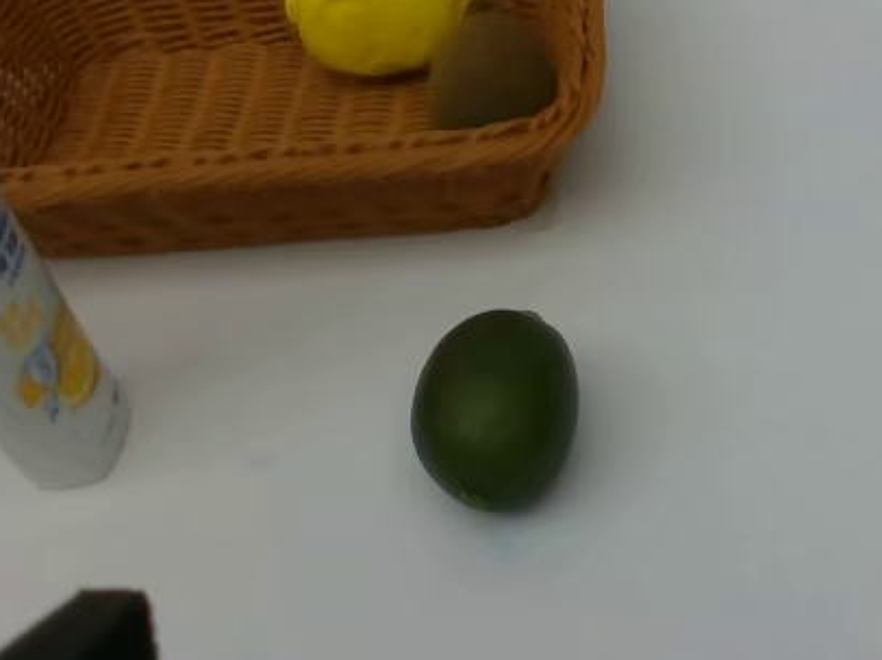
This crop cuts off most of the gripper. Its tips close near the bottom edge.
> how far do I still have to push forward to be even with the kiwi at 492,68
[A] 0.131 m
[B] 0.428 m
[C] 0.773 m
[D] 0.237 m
[B]
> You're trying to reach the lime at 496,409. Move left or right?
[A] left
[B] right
[A]
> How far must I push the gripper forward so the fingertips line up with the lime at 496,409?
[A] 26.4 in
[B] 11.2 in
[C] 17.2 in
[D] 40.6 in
[B]
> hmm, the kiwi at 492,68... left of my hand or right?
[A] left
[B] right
[A]
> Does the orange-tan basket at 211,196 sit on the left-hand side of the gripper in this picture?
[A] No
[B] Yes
[B]
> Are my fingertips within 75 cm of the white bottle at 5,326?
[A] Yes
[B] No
[A]
